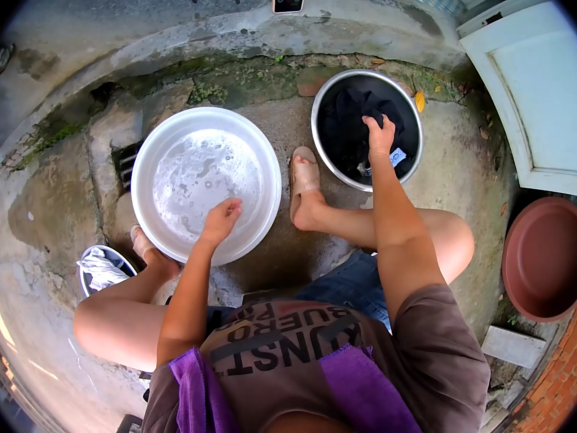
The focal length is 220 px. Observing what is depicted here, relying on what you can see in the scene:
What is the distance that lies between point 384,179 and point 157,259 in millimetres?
708

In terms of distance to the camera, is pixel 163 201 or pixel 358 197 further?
pixel 358 197

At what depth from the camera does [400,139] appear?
2.023ft

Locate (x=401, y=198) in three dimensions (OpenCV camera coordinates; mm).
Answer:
(200, -33, 360)

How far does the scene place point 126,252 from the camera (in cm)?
71.3

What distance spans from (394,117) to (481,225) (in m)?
0.785

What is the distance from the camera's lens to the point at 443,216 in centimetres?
33.9

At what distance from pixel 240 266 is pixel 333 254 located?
321 millimetres

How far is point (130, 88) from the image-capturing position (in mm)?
540

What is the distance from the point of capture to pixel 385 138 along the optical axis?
0.436 meters

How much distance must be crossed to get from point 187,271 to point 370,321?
327 mm

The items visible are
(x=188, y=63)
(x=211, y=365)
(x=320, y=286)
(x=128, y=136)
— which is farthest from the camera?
(x=128, y=136)

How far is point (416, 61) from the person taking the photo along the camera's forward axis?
2.036ft

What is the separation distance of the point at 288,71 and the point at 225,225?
542 millimetres

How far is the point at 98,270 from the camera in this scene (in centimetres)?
59.1

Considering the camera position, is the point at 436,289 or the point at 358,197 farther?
the point at 358,197

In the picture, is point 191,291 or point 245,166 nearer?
point 191,291

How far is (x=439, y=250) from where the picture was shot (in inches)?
12.21

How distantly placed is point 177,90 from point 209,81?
0.373 feet

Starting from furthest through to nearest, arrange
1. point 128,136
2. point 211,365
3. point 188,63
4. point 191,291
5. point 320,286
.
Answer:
point 128,136 > point 188,63 > point 320,286 > point 191,291 > point 211,365

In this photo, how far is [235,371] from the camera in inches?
7.85

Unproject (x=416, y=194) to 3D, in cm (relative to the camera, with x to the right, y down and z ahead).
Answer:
(48.5, -8.3, 74.5)

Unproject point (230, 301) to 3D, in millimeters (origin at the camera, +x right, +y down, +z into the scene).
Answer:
(-206, 302, 738)
